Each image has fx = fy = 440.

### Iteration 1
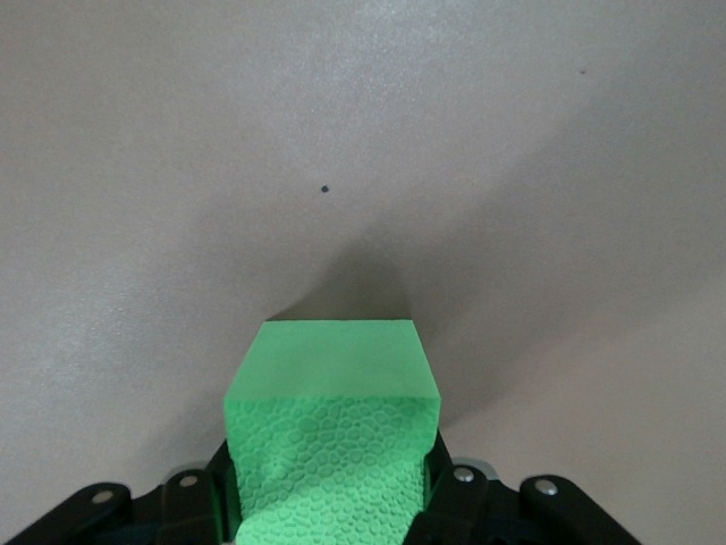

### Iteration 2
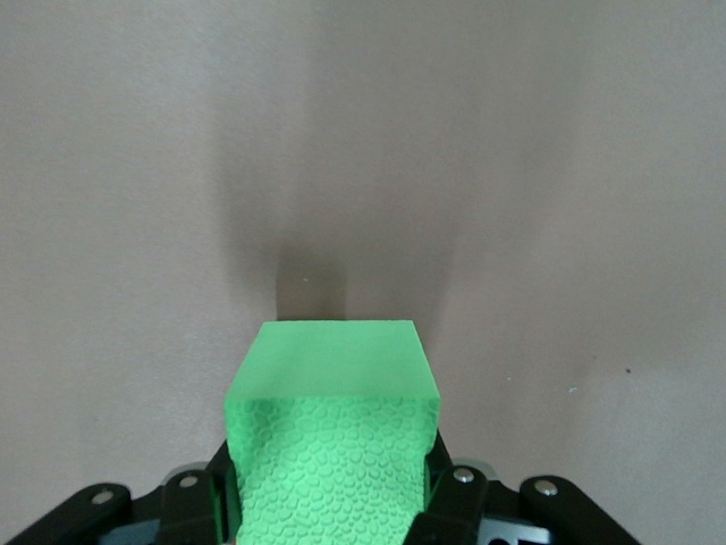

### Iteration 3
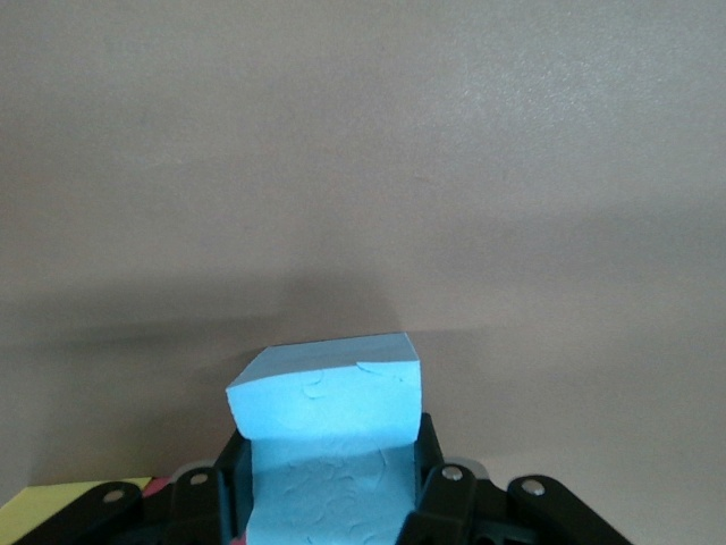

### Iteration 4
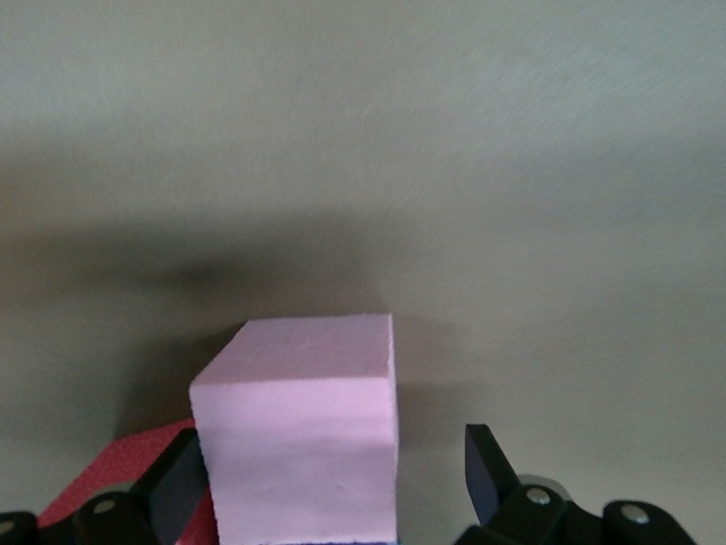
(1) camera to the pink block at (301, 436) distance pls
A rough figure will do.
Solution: 13 cm
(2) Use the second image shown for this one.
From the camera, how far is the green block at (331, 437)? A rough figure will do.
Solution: 12 cm
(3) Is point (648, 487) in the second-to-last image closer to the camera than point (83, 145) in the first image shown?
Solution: no
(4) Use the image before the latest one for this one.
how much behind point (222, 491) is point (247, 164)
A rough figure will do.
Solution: 7 cm
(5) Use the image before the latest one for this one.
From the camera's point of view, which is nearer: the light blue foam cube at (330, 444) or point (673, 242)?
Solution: the light blue foam cube at (330, 444)
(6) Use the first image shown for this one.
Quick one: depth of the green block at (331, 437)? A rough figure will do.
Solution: 12 cm
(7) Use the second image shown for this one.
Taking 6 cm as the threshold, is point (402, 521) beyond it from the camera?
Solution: yes
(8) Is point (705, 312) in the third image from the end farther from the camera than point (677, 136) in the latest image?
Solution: yes
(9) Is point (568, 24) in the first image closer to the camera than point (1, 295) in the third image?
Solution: yes
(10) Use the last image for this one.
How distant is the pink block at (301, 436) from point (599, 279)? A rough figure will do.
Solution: 13 cm
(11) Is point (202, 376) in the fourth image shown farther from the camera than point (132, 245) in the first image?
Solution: no
